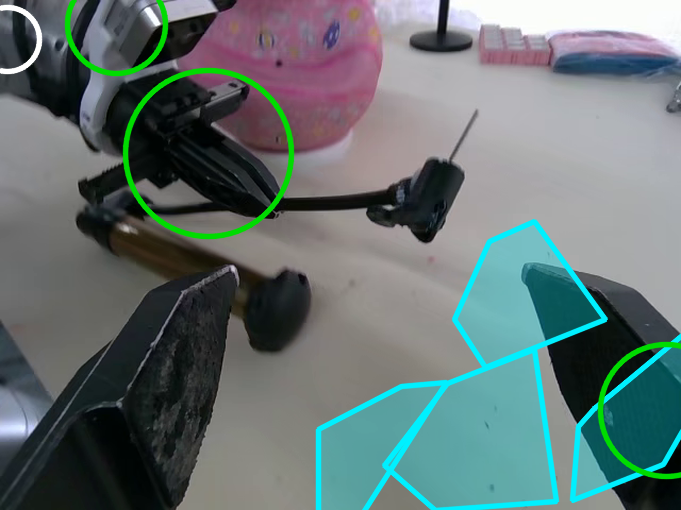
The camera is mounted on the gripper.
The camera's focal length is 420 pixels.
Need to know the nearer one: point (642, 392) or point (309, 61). point (642, 392)
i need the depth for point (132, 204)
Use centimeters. 30 cm
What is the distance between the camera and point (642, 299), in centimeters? 7 cm
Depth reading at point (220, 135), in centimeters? 24 cm
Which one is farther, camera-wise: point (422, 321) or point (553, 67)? point (553, 67)
